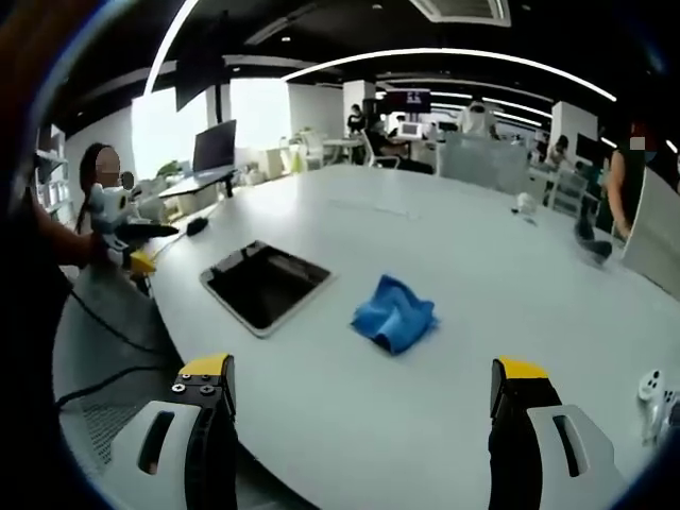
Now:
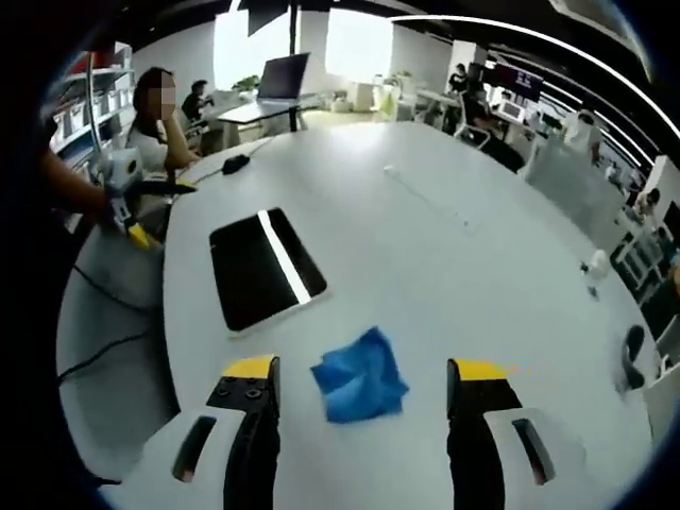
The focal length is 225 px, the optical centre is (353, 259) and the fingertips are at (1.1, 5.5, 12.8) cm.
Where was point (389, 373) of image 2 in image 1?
[414, 299]
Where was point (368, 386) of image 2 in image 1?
[404, 314]
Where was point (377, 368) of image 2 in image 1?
[404, 302]
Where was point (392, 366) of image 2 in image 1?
[413, 297]
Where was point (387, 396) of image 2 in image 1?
[423, 314]
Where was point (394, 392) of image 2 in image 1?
[426, 310]
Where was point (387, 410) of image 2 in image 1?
[430, 326]
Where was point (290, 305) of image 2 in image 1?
[305, 294]
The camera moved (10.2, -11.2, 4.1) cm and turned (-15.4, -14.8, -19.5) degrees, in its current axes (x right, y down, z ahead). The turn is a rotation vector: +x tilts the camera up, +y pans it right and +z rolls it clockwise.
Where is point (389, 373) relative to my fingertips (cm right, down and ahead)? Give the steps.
Match in image 1: (414, 299)
Lens distortion: too large to triangulate
Depth by eye: about 22.6 cm
Right of the camera: about 4.0 cm
Down from the camera: about 12.7 cm
Offset = (right, down, depth) - fingertips = (4.0, 12.7, 22.6) - (1.1, 5.5, 12.8) = (2.9, 7.2, 9.8) cm
Between the fingers? no
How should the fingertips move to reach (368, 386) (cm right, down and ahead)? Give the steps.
Match in image 1: (404, 314)
Lens distortion: too large to triangulate
Depth by eye: about 21.6 cm
Right of the camera: about 1.6 cm
Down from the camera: about 13.7 cm
Offset = (right, down, depth) - fingertips = (1.6, 13.7, 21.6) - (1.1, 5.5, 12.8) = (0.5, 8.2, 8.8) cm
Between the fingers? no
